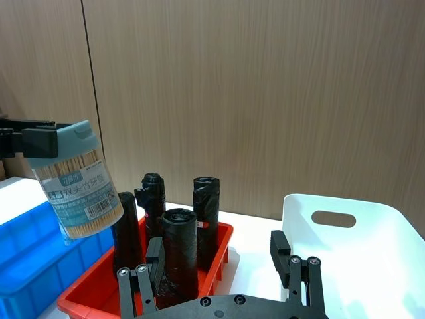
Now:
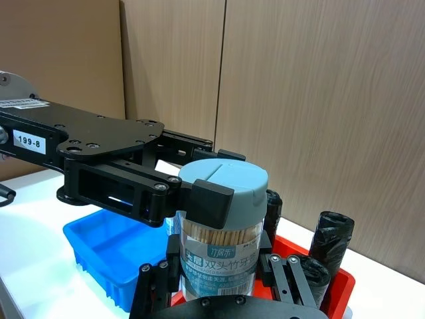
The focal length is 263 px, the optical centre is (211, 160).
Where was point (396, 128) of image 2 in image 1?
[242, 108]
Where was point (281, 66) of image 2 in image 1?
[148, 71]
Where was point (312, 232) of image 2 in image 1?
hidden
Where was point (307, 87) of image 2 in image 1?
[173, 86]
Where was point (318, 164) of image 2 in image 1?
[196, 149]
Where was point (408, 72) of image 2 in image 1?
[238, 65]
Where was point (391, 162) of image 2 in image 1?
[245, 135]
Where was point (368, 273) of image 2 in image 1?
[251, 227]
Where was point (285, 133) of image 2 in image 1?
[165, 129]
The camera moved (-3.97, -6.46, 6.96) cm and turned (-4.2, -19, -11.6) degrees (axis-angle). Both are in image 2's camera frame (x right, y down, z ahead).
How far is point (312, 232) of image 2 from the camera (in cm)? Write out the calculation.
Match in image 1: hidden, so can't triangulate
Estimated depth ≈ 58.5 cm
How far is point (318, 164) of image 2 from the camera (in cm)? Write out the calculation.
Match in image 1: (196, 149)
Lens distortion: small
Without the rotation = (196, 149) rotated by (4.2, 19, 11.6) degrees = (289, 135)
Parallax in x = 289 − 318 = -29 px
Pixels from centre = 289 − 211 = 78 px
Depth = (focal length × move right − pixels from centre × move ahead) / parallax = (263 × (-3.97) − 78 × 6.96) / (-29) = (-1044.11 − 542.88) / (-29) = -1586.99 / (-29) = 54.7 cm
